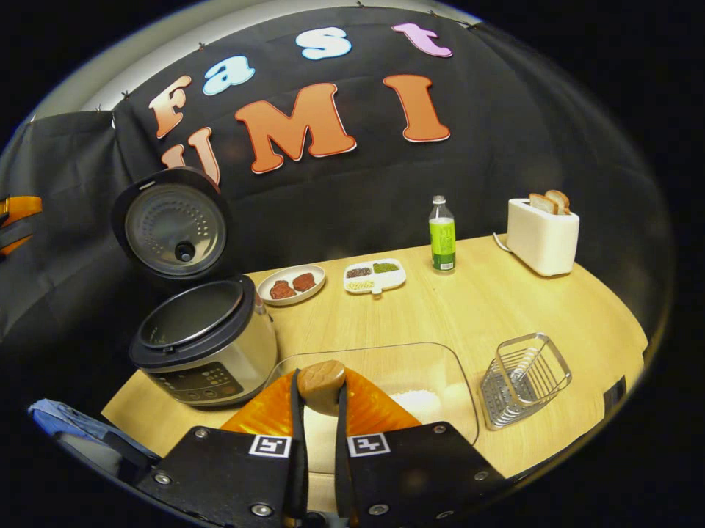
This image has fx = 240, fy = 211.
**What distance separates the point at (362, 240) from the camera?**
The point at (362, 240) sits 0.798 m from the camera.

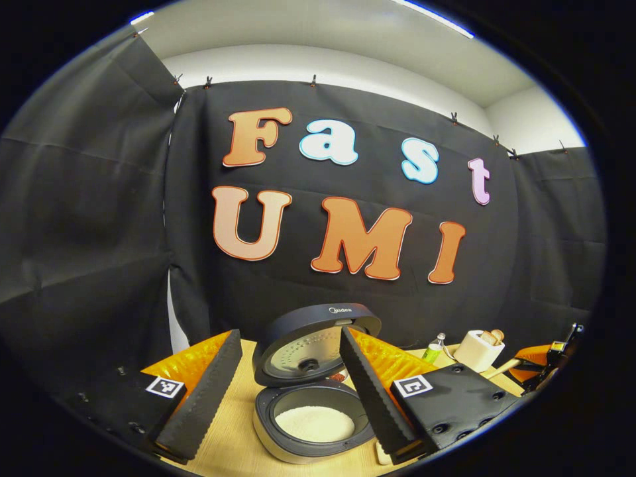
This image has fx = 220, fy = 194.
**What distance separates the point at (159, 365) from the camera?**
The point at (159, 365) sits 0.072 m from the camera.

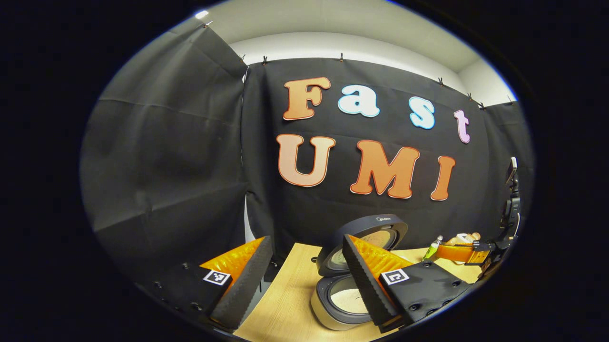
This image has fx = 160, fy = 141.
**What distance separates the point at (191, 96) from the camera?**
The point at (191, 96) sits 0.452 m from the camera.

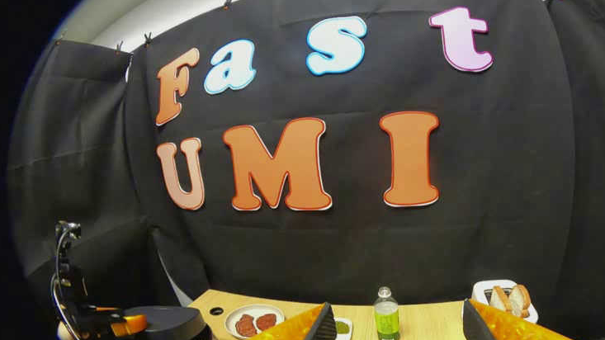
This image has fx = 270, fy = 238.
**What distance separates the point at (233, 87) from the camera?**
The point at (233, 87) sits 0.883 m from the camera.

